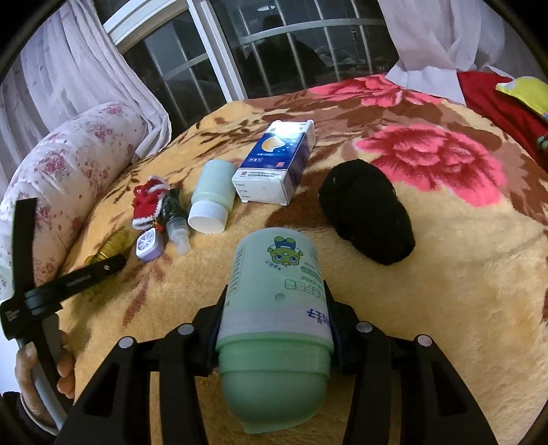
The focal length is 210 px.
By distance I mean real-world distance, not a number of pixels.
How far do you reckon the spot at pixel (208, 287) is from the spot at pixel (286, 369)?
Approximately 10.6 cm
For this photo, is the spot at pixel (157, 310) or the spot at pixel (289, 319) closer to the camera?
The spot at pixel (289, 319)
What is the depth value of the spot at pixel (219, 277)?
Approximately 15.9 cm
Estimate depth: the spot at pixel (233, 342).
Approximately 6.9 cm
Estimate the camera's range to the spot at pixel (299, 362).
Approximately 6.5 cm
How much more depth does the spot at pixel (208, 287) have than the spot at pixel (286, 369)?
Approximately 9.0 cm
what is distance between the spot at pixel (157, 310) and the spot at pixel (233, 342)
Approximately 10.1 cm
